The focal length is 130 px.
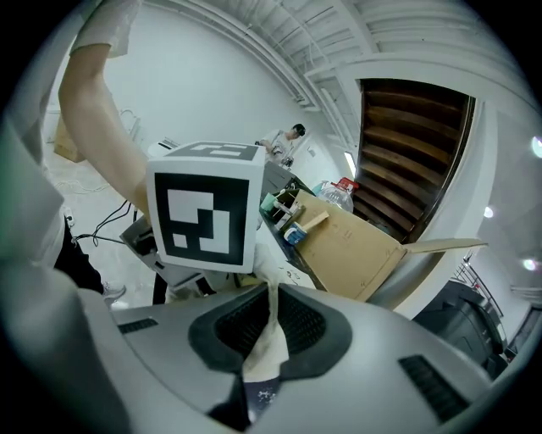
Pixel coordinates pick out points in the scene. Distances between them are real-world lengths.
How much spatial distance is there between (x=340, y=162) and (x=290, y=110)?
6.824ft

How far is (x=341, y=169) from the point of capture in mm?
3443

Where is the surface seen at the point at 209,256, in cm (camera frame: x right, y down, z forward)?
(-4.8, 2.7, 8.7)

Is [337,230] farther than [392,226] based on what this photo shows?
No

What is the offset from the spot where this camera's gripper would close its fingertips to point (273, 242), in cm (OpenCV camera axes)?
(0.3, 3.8, 39.9)

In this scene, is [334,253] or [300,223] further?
[300,223]

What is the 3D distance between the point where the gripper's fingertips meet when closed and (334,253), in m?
0.404

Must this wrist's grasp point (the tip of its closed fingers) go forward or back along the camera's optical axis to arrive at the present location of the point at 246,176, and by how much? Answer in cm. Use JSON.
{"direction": "back", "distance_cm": 3.5}

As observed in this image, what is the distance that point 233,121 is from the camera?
1.810m

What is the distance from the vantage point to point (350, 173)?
11.937 ft

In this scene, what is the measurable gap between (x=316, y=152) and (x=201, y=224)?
338.3 centimetres

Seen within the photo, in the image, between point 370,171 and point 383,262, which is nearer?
point 383,262

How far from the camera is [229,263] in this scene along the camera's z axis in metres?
0.091

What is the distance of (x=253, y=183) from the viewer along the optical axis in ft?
0.241

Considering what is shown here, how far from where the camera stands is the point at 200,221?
0.077m

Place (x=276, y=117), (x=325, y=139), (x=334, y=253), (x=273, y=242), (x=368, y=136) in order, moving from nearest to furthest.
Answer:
(x=334, y=253) → (x=273, y=242) → (x=368, y=136) → (x=276, y=117) → (x=325, y=139)

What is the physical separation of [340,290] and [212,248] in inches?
18.13

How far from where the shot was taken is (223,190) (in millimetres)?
72

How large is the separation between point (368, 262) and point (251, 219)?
0.420 m

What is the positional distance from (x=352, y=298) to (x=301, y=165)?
3028 millimetres

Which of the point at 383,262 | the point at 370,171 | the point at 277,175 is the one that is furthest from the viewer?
the point at 370,171

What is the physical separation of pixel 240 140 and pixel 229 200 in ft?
8.192

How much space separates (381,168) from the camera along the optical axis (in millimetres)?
1483

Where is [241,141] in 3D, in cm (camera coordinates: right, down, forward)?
(-58.4, -143.1, 206.6)

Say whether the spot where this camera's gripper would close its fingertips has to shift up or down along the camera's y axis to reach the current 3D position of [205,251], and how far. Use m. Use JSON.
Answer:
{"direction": "up", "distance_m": 0.030}

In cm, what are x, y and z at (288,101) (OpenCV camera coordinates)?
(27.4, -227.0, 191.5)

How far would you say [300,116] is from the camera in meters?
2.176
